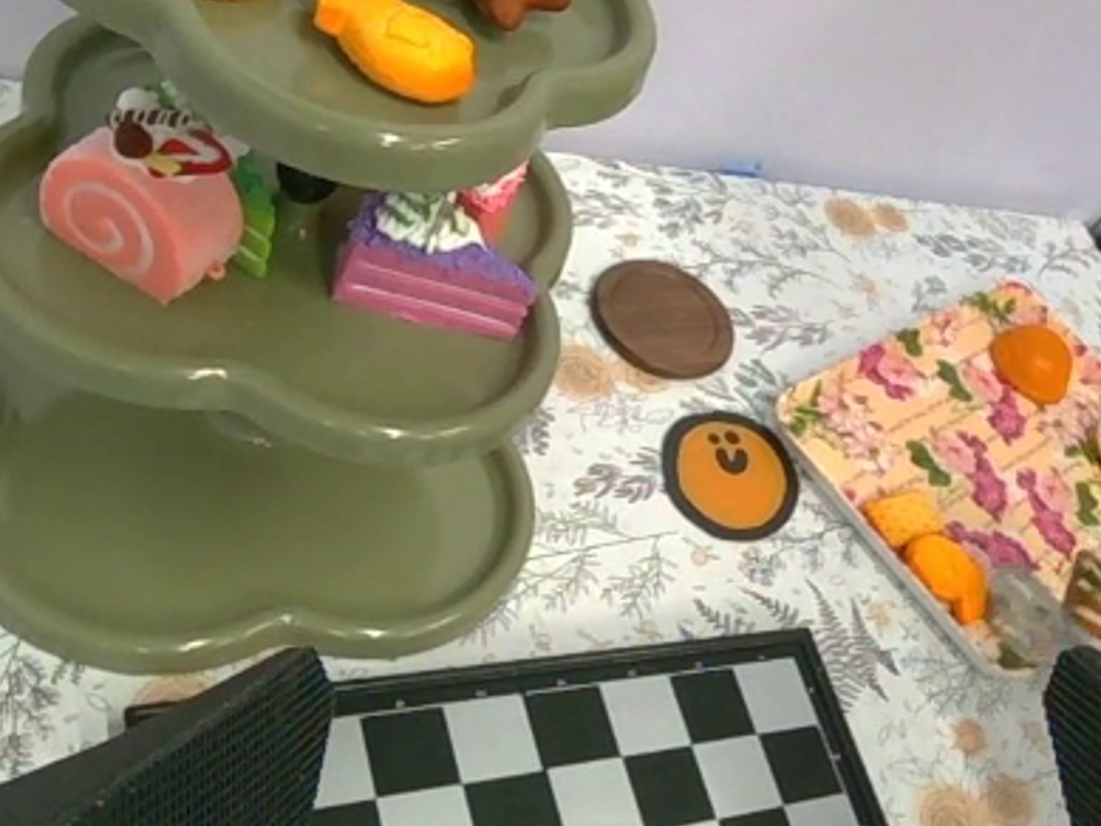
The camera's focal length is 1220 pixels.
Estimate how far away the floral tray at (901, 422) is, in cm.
78.4
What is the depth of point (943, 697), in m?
0.655
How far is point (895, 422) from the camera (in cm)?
75.7
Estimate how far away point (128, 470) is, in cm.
52.2
